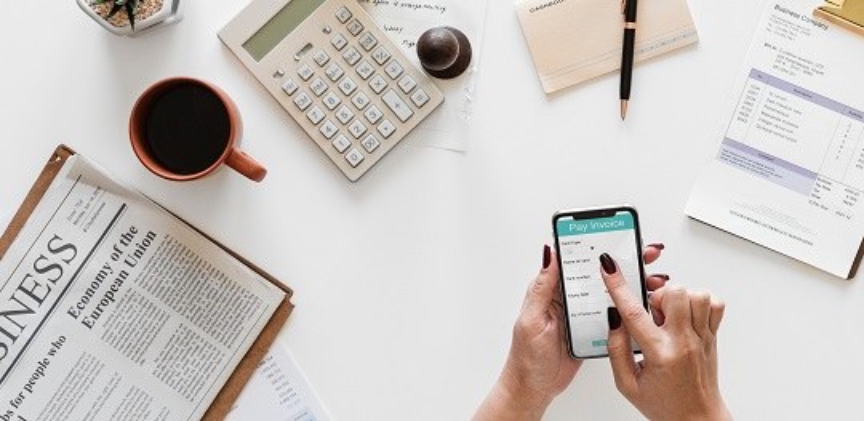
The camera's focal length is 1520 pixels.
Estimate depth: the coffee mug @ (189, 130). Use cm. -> 135.6 cm
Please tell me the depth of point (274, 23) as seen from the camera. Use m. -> 1.384 m
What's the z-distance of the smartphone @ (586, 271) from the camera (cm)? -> 130.5 cm
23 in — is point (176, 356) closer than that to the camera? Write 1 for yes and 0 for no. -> 0
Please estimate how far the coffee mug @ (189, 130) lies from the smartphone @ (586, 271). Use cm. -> 37.4 cm
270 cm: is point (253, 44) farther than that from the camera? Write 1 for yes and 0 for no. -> 0
